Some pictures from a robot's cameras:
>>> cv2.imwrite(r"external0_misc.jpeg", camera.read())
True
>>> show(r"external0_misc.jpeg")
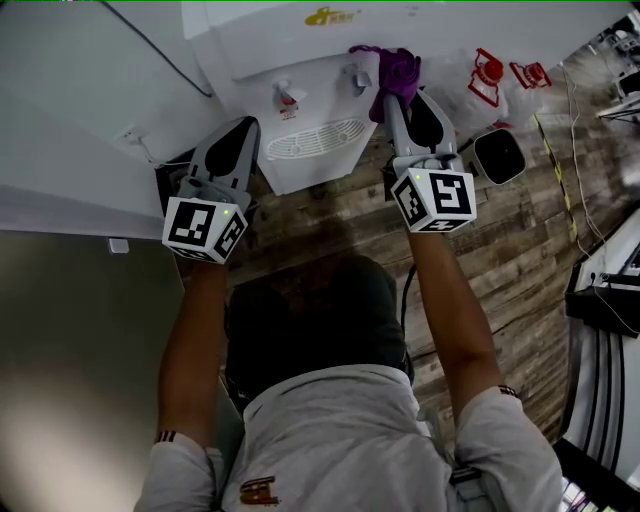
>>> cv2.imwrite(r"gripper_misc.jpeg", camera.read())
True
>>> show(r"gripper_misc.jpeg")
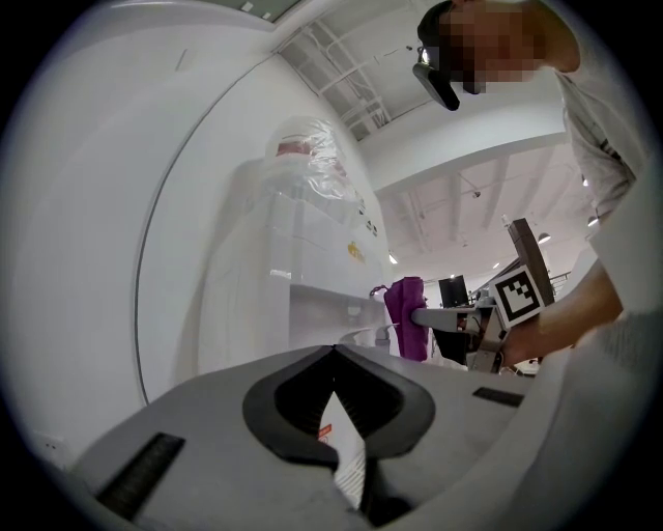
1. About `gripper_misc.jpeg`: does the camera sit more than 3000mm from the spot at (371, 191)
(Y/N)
N
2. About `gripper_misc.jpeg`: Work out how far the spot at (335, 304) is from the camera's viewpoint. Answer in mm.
222mm
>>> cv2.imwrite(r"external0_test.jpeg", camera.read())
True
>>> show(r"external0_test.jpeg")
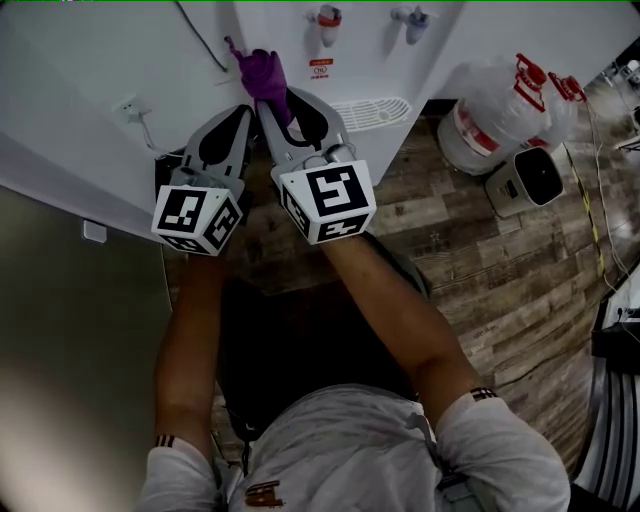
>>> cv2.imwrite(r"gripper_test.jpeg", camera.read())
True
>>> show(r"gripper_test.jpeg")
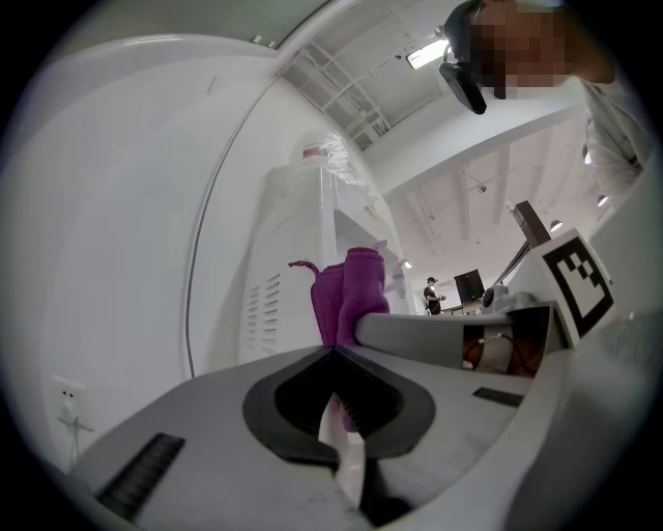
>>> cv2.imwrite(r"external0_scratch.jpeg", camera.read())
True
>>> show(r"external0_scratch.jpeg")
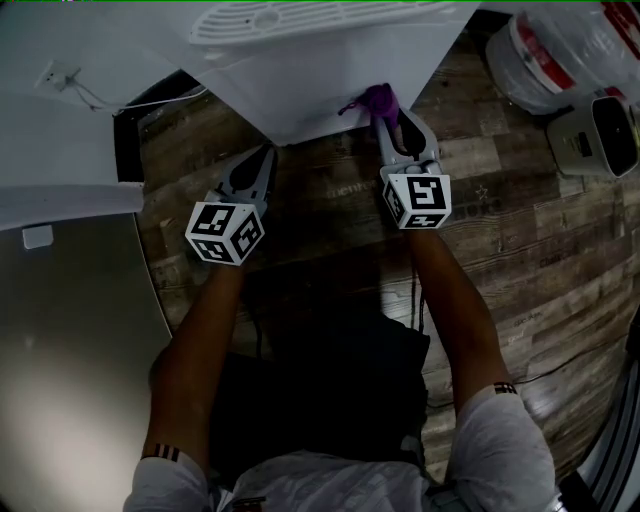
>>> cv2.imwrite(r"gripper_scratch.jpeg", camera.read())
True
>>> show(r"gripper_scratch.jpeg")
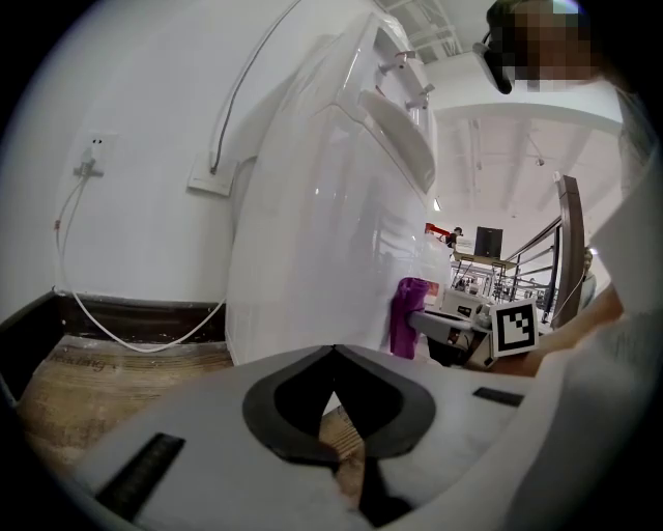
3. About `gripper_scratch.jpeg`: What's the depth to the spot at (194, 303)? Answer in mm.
267mm
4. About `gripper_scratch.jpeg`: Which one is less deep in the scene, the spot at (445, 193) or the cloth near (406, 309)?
the cloth near (406, 309)
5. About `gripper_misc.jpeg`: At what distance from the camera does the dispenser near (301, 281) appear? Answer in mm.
138mm
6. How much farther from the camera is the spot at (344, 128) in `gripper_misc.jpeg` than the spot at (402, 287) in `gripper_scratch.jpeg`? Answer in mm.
1524mm
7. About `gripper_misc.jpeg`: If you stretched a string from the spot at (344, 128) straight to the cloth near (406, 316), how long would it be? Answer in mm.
2536mm
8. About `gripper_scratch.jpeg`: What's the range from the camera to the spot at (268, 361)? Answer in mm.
80mm
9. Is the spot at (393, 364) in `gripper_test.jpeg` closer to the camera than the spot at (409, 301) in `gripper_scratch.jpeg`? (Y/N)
Y
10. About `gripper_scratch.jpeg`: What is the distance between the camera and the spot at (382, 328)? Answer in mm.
248mm
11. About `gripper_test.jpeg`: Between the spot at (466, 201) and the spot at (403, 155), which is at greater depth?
the spot at (466, 201)
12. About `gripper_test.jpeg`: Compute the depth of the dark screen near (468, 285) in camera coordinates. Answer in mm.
1999mm
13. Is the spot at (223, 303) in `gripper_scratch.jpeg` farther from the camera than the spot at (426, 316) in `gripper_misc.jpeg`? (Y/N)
Y
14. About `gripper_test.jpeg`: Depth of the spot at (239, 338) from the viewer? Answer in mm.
291mm
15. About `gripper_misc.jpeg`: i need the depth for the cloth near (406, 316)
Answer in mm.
232mm
